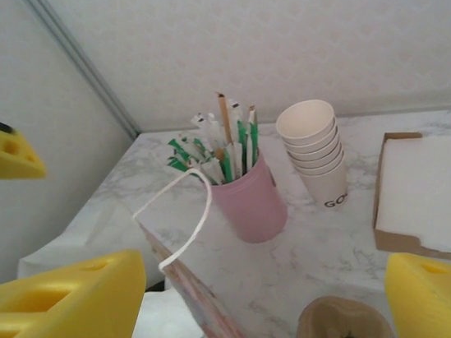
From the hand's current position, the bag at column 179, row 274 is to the left.
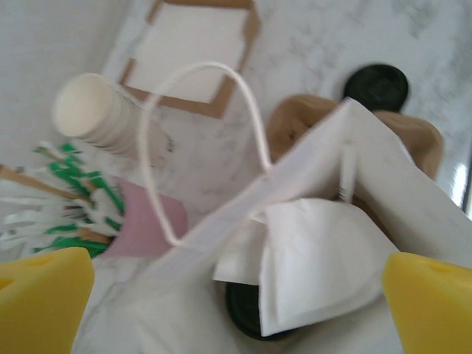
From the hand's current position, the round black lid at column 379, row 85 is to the right.
